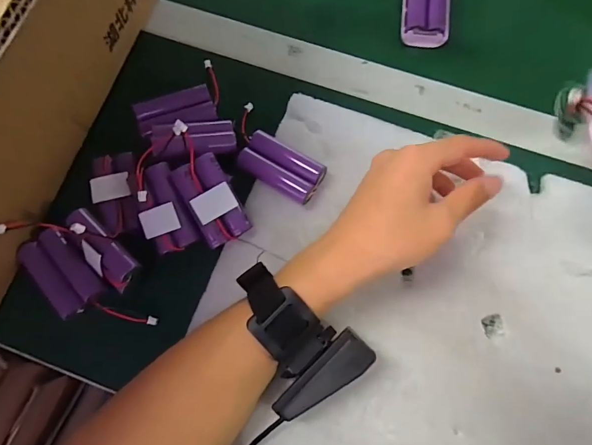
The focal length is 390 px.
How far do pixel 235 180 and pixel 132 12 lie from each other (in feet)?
0.608

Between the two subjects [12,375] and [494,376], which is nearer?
[494,376]

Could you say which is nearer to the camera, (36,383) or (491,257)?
(491,257)

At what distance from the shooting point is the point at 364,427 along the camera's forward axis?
269 mm

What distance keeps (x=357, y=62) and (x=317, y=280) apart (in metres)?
0.230

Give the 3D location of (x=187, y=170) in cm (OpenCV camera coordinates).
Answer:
(-8.2, -4.0, 29.0)

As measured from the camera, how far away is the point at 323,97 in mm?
341

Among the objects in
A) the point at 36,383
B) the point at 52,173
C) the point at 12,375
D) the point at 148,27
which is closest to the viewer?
the point at 52,173

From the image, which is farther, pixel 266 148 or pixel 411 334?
pixel 266 148

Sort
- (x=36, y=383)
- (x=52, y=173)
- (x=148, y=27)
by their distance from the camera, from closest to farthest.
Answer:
(x=52, y=173), (x=148, y=27), (x=36, y=383)

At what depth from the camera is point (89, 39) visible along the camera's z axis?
0.299 m

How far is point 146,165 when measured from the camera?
29.5cm

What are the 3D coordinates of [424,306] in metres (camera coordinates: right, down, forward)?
(0.096, 0.063, 0.288)

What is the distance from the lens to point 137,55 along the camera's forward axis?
36.1cm

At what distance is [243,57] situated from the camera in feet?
1.187

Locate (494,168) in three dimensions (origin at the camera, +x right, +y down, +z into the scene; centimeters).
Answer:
(16.9, -4.6, 32.8)

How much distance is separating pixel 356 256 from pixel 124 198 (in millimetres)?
190

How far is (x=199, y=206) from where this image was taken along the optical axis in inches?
11.28

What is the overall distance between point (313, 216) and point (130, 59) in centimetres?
22.8

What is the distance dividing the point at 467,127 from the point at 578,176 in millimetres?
96

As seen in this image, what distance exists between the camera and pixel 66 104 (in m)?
0.294

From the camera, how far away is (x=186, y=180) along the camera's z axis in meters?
0.289

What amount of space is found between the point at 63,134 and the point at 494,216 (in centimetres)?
34.9
